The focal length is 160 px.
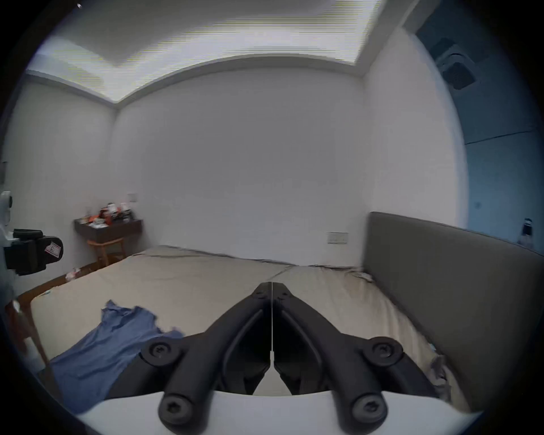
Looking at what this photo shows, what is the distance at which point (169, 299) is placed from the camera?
0.664 metres

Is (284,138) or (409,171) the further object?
(284,138)

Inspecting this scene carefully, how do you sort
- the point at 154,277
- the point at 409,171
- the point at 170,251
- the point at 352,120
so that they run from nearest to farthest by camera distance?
1. the point at 409,171
2. the point at 154,277
3. the point at 352,120
4. the point at 170,251

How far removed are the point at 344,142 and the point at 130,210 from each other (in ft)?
7.723

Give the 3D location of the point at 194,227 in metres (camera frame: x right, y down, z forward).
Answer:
(-0.718, 0.091, 1.380)

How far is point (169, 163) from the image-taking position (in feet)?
4.339

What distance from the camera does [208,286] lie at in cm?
86.6

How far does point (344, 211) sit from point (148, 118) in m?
2.325

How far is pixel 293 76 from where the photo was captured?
1.132 meters

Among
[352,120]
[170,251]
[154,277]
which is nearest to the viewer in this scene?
[154,277]

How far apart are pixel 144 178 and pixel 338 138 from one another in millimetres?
1968

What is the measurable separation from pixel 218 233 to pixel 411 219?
1426 mm

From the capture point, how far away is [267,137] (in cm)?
123.0

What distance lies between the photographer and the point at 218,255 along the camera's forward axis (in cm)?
138.9

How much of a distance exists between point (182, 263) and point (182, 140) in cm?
112.8

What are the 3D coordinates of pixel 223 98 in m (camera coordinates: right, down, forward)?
(-0.454, -1.126, 1.204)

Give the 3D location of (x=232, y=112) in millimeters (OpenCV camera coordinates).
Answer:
(-353, -941, 1219)

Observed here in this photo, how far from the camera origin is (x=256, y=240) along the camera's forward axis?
4.403 feet

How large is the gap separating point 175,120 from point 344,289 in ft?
6.882

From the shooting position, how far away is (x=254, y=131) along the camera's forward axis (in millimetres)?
1231

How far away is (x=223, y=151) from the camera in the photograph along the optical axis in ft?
4.168

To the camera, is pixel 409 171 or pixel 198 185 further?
pixel 198 185
